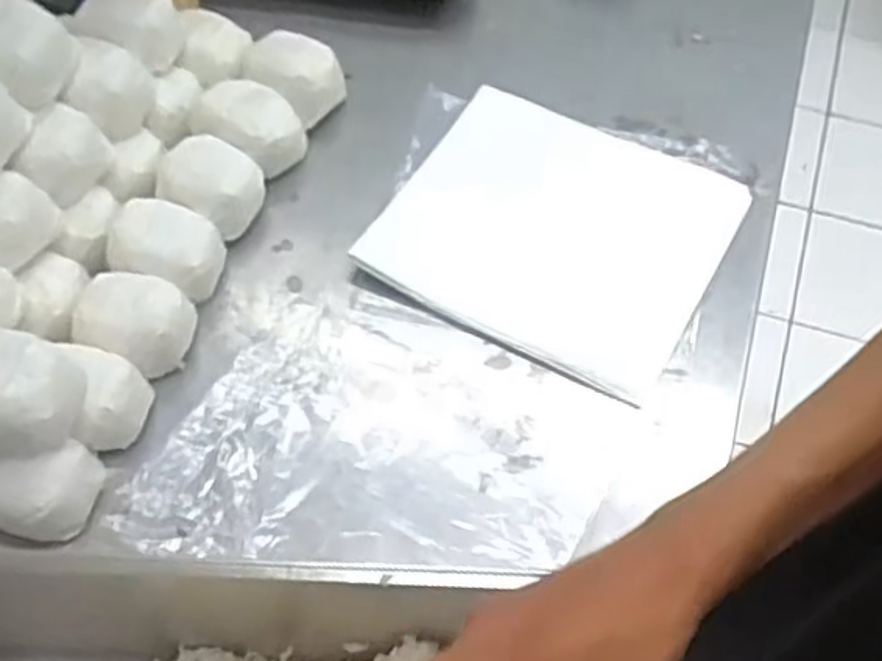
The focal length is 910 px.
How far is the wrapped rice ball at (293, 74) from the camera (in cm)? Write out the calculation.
Endpoints: (255, 40), (337, 108)
Real span ~ 9.8 cm
Span in the image = sqrt((337 - 255)**2 + (108 - 40)**2) = 107 px
Distance = focal length * real span / span in the image = 910 * 9.8 / 107 = 83.3 cm
